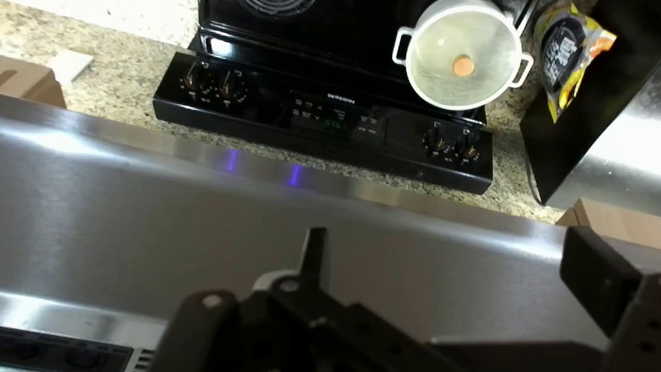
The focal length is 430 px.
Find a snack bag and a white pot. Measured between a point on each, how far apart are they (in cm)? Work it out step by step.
Snack bag: at (563, 53), depth ≈ 86.4 cm
White pot: at (448, 76), depth ≈ 94.1 cm
Offset across the image ≈ 21.6 cm
Depth offset = 94.1 − 86.4 = 7.7 cm
Distance = √(offset across the image² + depth offset²) = √(21.6² + 7.7²) = 22.9 cm
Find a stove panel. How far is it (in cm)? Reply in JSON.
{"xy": [341, 130], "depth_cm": 93.7}
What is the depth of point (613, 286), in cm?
12.9
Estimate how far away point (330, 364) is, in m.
0.094
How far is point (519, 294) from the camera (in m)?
0.389
